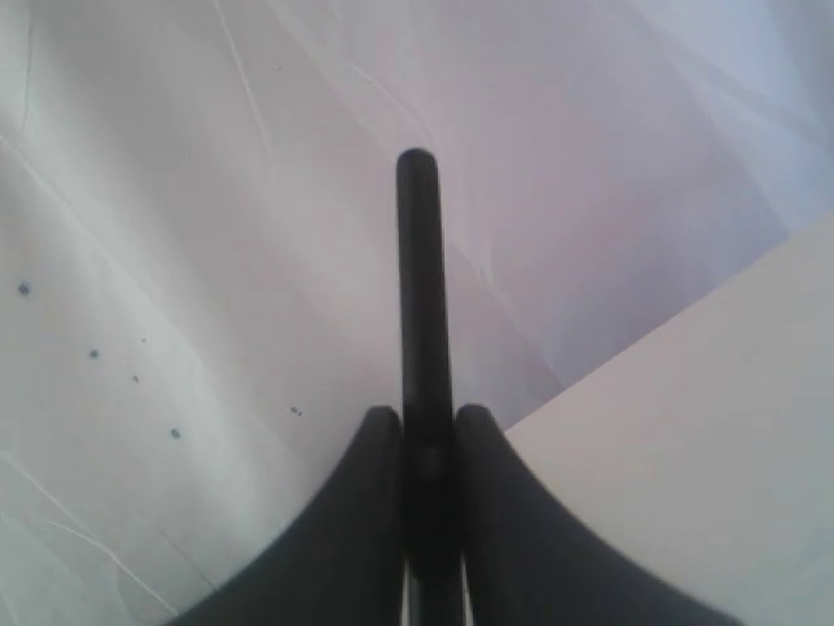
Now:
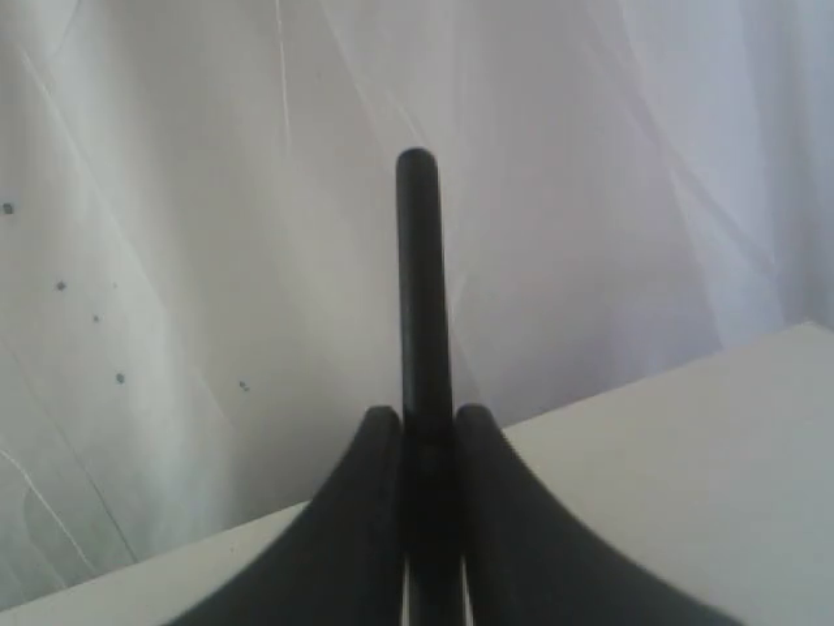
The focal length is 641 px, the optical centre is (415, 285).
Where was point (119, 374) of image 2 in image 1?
[173, 430]
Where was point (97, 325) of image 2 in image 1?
[138, 386]
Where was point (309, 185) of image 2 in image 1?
[302, 186]
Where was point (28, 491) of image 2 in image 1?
[117, 571]
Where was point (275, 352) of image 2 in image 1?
[317, 367]
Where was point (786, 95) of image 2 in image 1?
out of view
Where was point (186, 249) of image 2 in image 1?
[202, 285]
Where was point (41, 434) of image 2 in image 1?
[115, 511]
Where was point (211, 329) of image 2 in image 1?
[248, 360]
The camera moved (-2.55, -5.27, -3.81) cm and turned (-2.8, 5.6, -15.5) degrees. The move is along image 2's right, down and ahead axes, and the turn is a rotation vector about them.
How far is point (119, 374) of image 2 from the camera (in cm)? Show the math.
Match in image 1: (173, 430)
Lens distortion: small
Without the rotation = (173, 430) rotated by (2.8, -5.6, 15.5) degrees = (74, 323)
Disparity in y = 323 − 374 = -51 px
Pixels from centre = 323 − 285 = 38 px
Depth = (focal length × move down − pixels from centre × move ahead) / disparity = (641 × (-5.27) − 38 × (-3.81)) / (-51) = (-3378.07 − (-144.78)) / (-51) = -3233.29 / (-51) = 63.4 cm
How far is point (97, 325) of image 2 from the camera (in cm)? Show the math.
Match in image 1: (138, 386)
Lens distortion: small
Without the rotation = (138, 386) rotated by (2.8, -5.6, 15.5) degrees = (48, 269)
Disparity in y = 269 − 325 = -56 px
Pixels from centre = 269 − 285 = -16 px
Depth = (focal length × move down − pixels from centre × move ahead) / disparity = (641 × (-5.27) − (-16) × (-3.81)) / (-56) = (-3378.07 − 60.96) / (-56) = -3439.03 / (-56) = 61.4 cm
